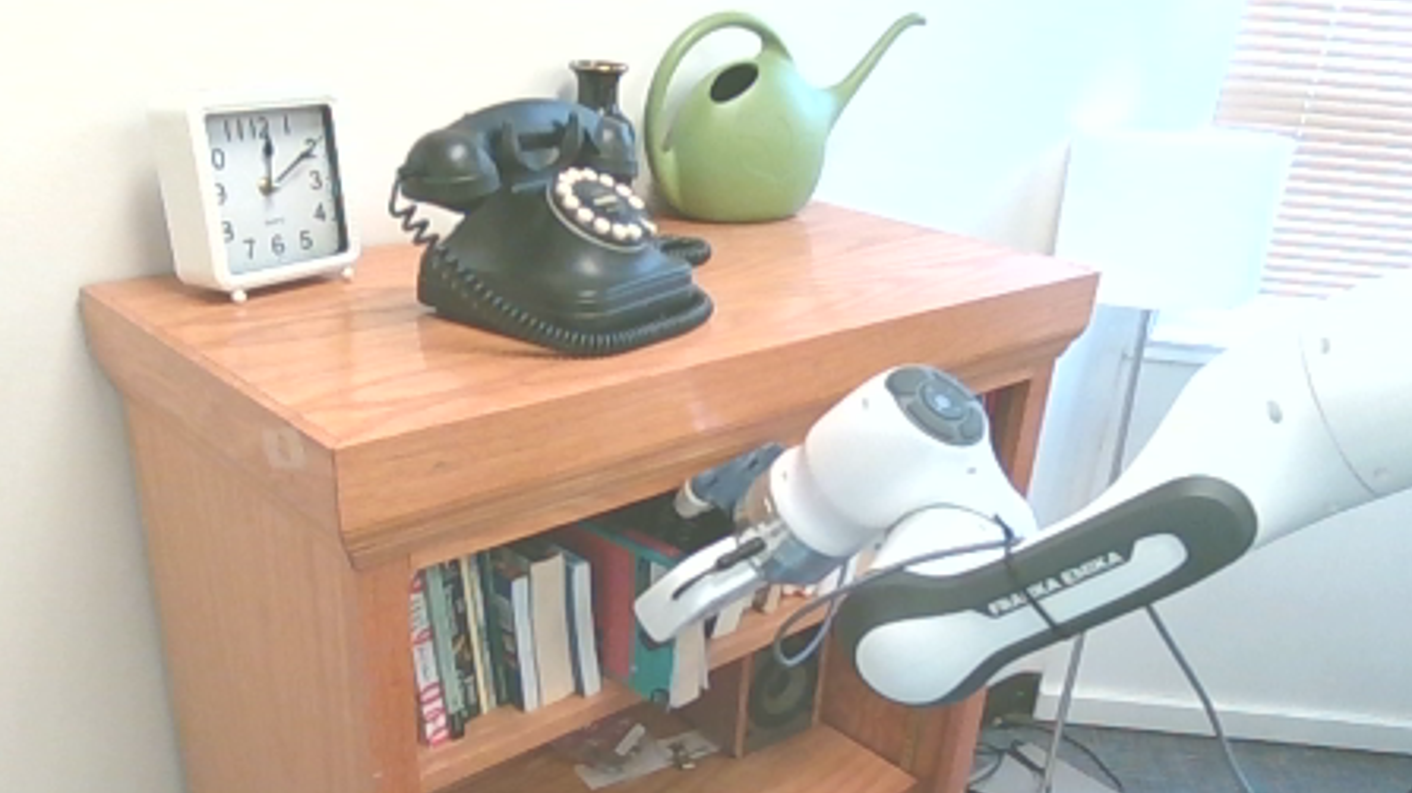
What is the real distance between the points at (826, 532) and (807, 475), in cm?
4.2
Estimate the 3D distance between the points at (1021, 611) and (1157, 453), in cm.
11.3
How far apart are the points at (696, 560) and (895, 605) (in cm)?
16.3
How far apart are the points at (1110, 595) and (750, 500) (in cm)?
26.8
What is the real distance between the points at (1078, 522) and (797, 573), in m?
0.230
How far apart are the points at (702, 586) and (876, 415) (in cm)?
16.8
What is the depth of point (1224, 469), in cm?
66.6
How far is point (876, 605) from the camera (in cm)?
77.2
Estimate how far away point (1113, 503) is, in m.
0.694
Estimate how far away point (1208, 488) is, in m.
0.664
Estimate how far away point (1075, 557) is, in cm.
70.3
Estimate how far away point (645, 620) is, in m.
0.909
